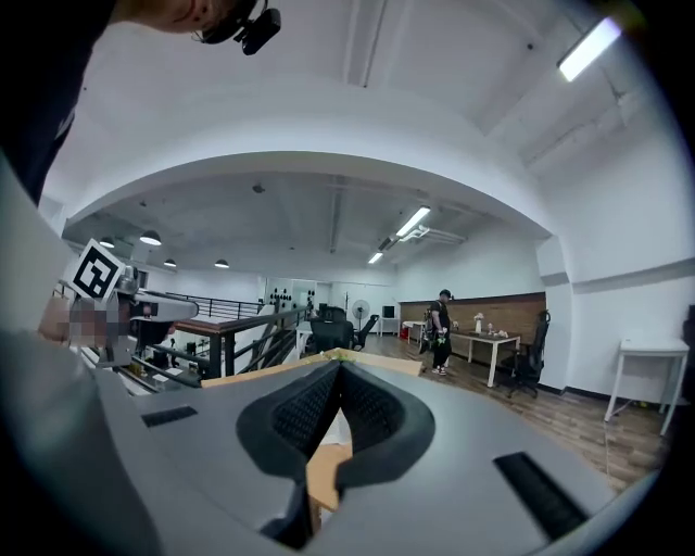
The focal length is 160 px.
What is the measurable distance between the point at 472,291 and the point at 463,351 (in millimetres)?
1409

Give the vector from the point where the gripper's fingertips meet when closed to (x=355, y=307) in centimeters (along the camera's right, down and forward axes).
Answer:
(39.7, 87.7, 558.5)

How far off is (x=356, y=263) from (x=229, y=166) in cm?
506.5

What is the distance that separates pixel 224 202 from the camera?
3204 millimetres

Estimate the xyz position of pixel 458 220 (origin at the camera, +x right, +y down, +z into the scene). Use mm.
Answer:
(2594, -1371, 3175)

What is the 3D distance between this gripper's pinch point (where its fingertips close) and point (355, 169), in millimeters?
1284

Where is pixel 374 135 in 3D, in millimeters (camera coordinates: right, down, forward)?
(224, -1105, 992)

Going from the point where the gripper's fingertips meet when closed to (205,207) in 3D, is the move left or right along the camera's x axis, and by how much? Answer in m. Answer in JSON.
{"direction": "left", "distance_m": 3.562}

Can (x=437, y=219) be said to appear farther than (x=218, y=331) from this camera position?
Yes

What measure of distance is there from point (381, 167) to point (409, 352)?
4.12 meters

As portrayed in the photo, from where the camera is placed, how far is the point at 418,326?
4.70m

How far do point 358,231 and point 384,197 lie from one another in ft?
5.50

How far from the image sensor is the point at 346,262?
228.19 inches

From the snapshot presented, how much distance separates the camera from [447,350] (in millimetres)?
2475

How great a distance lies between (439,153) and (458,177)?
266mm

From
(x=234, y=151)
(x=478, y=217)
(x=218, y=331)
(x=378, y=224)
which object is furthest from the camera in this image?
(x=378, y=224)

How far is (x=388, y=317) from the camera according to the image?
5765mm

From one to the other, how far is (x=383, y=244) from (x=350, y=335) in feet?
9.78

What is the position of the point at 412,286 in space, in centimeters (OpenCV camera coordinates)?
(233.6, 16.7, 544.3)

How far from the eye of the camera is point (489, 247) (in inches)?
102.66

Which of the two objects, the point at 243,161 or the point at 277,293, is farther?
the point at 277,293

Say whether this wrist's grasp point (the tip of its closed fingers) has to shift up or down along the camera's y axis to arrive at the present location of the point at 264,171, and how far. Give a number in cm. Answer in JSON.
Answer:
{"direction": "up", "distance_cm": 90.2}

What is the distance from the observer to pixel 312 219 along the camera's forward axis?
4.22 meters

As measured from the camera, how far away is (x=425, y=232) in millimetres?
3079

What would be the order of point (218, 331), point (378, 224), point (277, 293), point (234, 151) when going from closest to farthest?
point (218, 331)
point (234, 151)
point (378, 224)
point (277, 293)

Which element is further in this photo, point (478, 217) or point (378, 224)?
point (378, 224)

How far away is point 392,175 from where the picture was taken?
1.07 m
